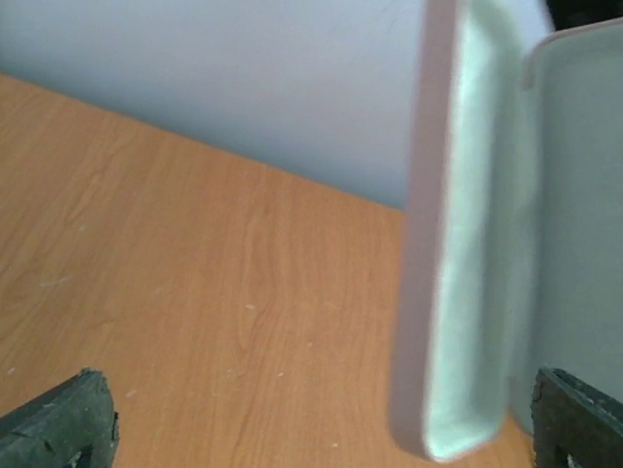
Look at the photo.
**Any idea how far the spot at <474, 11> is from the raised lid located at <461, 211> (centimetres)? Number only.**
6.8

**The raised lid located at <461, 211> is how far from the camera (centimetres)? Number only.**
15.8

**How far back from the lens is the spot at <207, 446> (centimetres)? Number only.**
36.9

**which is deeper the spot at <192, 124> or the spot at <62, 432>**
spot at <192, 124>

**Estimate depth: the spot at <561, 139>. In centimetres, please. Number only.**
18.8

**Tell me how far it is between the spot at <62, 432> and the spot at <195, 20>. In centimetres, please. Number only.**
59.3

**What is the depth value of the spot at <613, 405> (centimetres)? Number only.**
7.5

